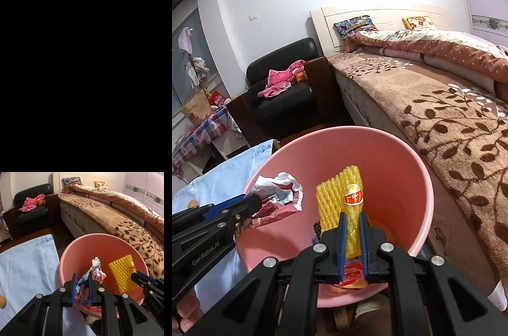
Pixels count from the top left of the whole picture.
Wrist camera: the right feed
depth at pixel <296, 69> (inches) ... 51
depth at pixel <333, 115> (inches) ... 51
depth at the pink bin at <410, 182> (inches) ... 7
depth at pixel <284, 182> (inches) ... 7
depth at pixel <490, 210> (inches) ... 5
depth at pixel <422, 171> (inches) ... 6
